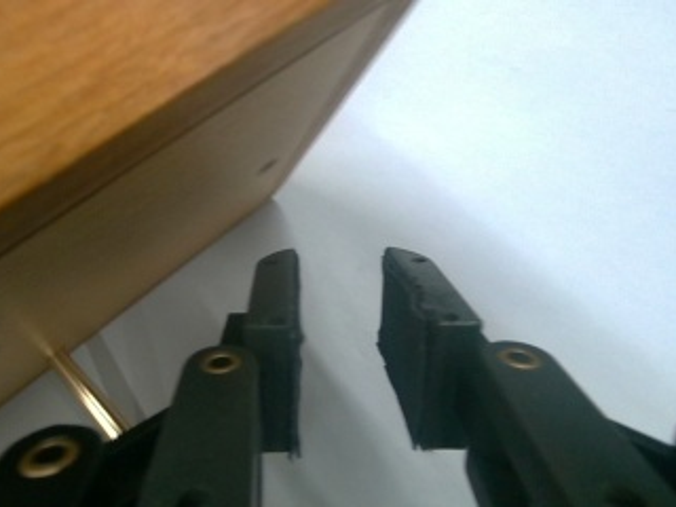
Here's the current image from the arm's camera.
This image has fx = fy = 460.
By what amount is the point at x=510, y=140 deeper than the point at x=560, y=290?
3cm
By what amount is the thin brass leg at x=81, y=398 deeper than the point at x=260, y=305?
5cm
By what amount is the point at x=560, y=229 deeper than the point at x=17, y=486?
12cm
